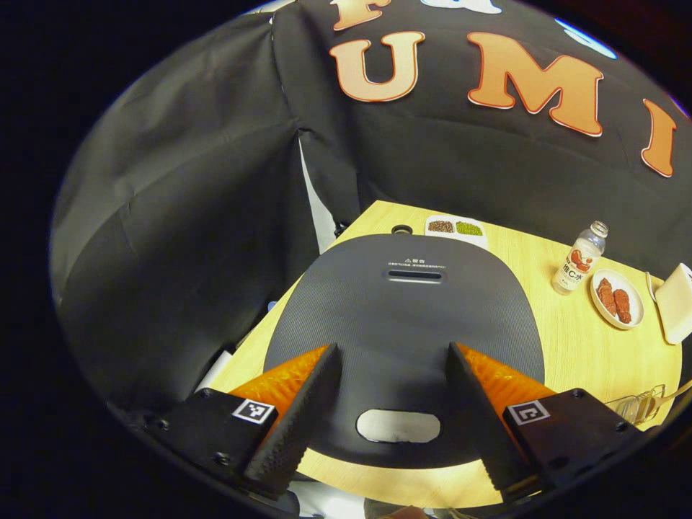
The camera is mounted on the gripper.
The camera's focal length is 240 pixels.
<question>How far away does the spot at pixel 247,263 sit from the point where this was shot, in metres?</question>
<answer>0.846 m</answer>
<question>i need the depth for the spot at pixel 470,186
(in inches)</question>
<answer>20.6 in</answer>
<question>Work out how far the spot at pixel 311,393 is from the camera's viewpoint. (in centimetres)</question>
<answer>9.4 cm</answer>
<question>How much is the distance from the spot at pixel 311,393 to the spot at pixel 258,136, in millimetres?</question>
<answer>832 mm</answer>
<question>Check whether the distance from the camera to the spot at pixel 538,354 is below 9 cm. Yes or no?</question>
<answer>no</answer>
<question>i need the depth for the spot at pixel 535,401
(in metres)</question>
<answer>0.052 m</answer>
